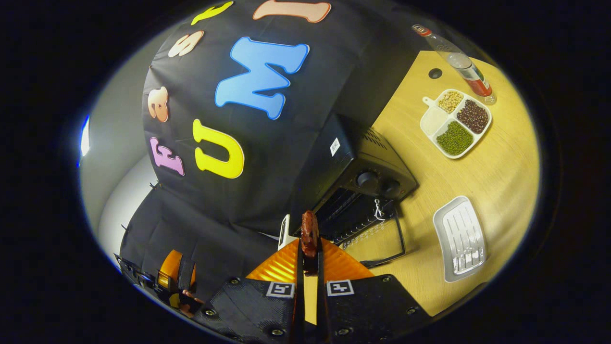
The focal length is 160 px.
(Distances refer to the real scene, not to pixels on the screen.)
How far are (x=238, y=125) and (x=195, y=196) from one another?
0.687 metres

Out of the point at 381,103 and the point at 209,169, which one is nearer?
the point at 381,103

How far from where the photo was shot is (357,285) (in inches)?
2.18

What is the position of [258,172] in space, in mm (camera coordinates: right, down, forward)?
(-213, 4, 675)

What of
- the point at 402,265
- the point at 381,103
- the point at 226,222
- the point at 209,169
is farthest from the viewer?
the point at 226,222

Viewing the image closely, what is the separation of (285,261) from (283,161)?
1.826 ft

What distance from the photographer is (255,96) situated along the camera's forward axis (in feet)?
1.497

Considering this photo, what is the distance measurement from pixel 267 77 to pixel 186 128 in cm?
47.2

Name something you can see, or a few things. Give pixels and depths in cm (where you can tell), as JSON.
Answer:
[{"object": "door", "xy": [378, 239], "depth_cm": 30.8}, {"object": "light wooden table", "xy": [479, 167]}, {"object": "oven", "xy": [364, 186], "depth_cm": 24.6}, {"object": "clear plastic bottle", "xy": [460, 63]}, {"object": "white ribbed tray", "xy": [460, 239]}]

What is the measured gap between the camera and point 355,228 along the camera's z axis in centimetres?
35.2

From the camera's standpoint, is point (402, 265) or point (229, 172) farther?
point (229, 172)

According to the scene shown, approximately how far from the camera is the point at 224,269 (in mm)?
930

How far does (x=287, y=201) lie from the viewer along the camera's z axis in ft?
2.570

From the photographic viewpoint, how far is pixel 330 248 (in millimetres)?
110

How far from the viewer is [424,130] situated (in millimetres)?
261

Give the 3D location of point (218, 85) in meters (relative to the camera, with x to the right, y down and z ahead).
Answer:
(-0.327, -0.369, 0.423)

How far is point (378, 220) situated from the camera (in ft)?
1.024

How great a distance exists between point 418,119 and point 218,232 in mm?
1361
